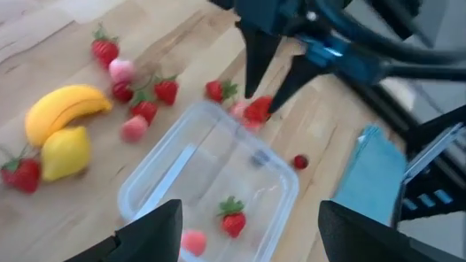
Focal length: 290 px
<question>If the red strawberry at (19, 171) were shoved to the right across the picture, would it head toward the edge or the middle?</question>
<answer>The middle</answer>
<question>If the image is given a quarter turn clockwise, would the pink berry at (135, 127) end up above or below the red strawberry at (19, 171)?</question>
<answer>Below</answer>
<question>If the pink berry is the target, is a rightward correction in the camera view the wrong move?</question>
<answer>Yes</answer>
<question>If y counts upward from the bottom of the image, does min(y of the red strawberry at (19, 171), y of the pink berry) equal the y of the red strawberry at (19, 171)?</question>
<answer>Yes</answer>
